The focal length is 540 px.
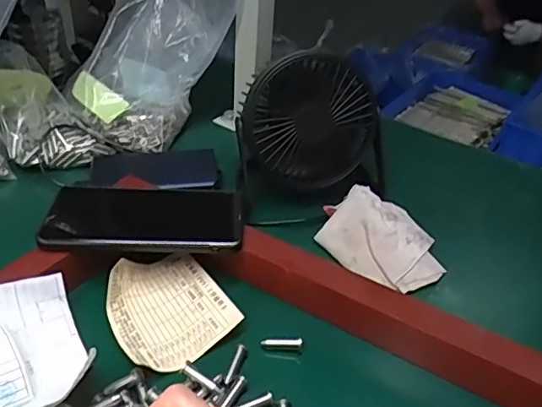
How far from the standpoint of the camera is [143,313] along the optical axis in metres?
0.422

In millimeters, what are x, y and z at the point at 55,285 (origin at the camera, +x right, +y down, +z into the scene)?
(-162, 62, 405)

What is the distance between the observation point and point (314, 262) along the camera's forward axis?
42.5 centimetres

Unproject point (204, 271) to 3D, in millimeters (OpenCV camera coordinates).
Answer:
(-55, 56, 448)

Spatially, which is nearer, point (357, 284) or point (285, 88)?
point (357, 284)

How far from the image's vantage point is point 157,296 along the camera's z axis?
0.438 metres

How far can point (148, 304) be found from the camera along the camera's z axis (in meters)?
0.430

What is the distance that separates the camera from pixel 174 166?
58.3 cm

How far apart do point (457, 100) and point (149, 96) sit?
121.0 centimetres

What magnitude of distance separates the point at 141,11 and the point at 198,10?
6.4cm

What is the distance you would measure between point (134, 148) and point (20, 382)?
11.64 inches

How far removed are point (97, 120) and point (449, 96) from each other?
4.209 ft

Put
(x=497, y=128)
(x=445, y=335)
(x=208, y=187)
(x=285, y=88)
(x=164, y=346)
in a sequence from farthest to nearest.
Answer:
(x=497, y=128) → (x=285, y=88) → (x=208, y=187) → (x=164, y=346) → (x=445, y=335)

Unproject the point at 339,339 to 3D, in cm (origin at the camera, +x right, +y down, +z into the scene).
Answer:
(5.4, 10.7, 42.3)

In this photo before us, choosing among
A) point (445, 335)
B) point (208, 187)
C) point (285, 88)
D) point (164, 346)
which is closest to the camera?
point (445, 335)

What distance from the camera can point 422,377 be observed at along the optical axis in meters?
0.390

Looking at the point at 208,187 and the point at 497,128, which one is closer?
the point at 208,187

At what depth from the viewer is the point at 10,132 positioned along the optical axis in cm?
55.7

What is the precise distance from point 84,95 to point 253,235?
270 millimetres

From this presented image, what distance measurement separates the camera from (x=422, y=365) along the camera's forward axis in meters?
0.386

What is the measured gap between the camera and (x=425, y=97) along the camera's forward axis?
161.8 centimetres

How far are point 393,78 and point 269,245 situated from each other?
1.934m
